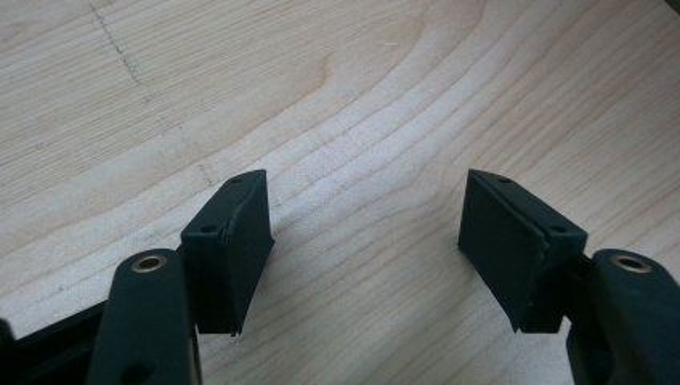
Q: Checking: how far is the surface at (125, 223) from the surface at (84, 297) in centimetres? No need to be exact.
A: It comes to 2 centimeters.
Q: I need to know if the surface at (568, 156) is closer than 20 centimeters to the camera. (Y/N)
A: Y
Q: What is the depth value of the surface at (528, 138) in centimetres? No need to be exact.
A: 13 centimeters or so.
Q: For this image, determine the depth of the surface at (562, 74). Answer in centimetres. No need to be exact.
A: Approximately 14 centimeters.
Q: Range to the surface at (84, 297) in centimetres? No need to be exact.
A: Looks like 10 centimeters.
Q: How far is the surface at (496, 199) from where the picture was taken in centimetres? No need to be exact.
A: Roughly 8 centimeters.
Q: Find the distance between the surface at (528, 138) and the surface at (72, 313). Answer in centimetres. No need to be exact.
A: About 16 centimeters apart.
